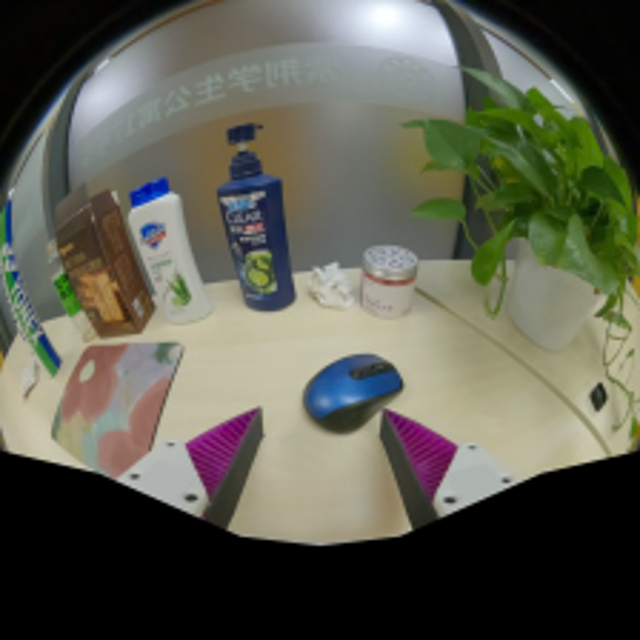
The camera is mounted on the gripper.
Operator: To centre the brown box near (115, 295) in the photo, should the brown box near (115, 295) be slid left or right, as seen from the camera?
Robot: right
Operator: In a coordinate system for this image where y increases upward, would the mouse get a higher y value than the blue bottle near (252, 207)?
Robot: no
Operator: If the robot was trying to centre the brown box near (115, 295), did its aim overshoot to the right?
Robot: yes
